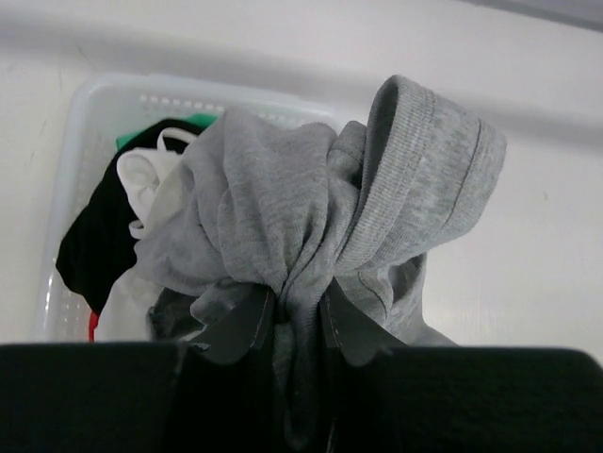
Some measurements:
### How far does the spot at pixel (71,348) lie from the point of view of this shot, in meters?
0.03 m

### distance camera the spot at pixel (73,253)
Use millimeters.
302 mm

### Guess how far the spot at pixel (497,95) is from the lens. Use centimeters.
54 cm

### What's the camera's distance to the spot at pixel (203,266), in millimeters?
138 mm

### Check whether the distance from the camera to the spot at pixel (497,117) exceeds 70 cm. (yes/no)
no

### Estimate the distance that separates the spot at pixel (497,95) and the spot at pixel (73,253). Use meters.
0.58 m

